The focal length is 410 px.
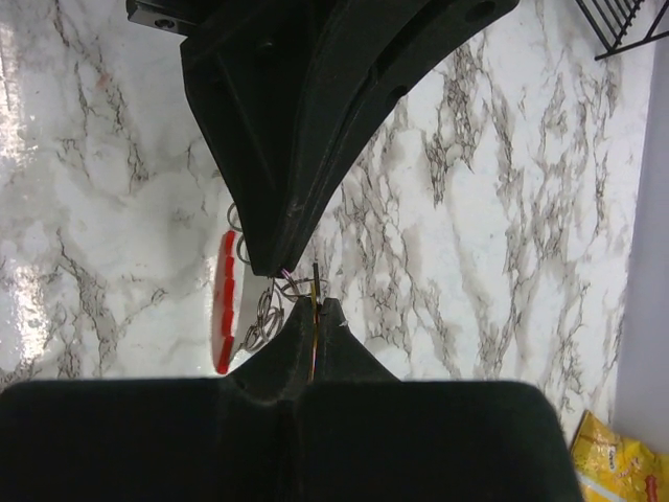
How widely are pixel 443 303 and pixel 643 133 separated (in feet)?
1.207

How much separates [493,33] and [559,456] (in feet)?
1.532

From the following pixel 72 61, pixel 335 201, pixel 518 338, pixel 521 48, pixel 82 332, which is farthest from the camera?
pixel 518 338

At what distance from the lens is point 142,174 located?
297 millimetres

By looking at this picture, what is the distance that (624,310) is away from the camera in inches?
21.92

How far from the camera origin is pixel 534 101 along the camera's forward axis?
1.450 ft

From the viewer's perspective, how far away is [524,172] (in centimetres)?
44.8

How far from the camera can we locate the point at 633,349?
55.3 cm

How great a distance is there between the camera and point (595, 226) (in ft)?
1.667

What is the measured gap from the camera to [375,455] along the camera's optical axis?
3.0 cm

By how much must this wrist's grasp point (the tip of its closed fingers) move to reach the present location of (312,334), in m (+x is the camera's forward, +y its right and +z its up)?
(-0.042, -0.001, -0.001)

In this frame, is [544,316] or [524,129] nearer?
[524,129]

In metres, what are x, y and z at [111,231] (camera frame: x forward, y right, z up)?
(0.294, -0.163, 0.016)

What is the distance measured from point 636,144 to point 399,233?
1.215 ft

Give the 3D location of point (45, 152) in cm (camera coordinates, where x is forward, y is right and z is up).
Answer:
(27.2, -19.6, 6.8)

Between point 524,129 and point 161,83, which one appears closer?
point 161,83

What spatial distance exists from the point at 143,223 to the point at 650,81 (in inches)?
24.29

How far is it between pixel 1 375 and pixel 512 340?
1.559 ft

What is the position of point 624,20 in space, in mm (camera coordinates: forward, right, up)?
(477, 337, 273)

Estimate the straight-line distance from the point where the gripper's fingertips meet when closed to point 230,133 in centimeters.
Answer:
7.2

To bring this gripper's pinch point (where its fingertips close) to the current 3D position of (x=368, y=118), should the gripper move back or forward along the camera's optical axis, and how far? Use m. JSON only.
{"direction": "back", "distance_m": 0.019}

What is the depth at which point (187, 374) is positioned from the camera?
0.328m

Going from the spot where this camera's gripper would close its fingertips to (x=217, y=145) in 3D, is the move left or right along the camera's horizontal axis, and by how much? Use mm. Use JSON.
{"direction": "left", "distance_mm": 38}

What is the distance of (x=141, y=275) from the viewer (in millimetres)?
305

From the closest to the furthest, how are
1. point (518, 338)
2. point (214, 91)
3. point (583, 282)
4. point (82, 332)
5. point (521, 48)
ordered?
point (214, 91) < point (82, 332) < point (521, 48) < point (518, 338) < point (583, 282)

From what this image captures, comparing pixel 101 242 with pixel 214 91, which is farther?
pixel 101 242

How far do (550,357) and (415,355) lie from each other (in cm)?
20.5
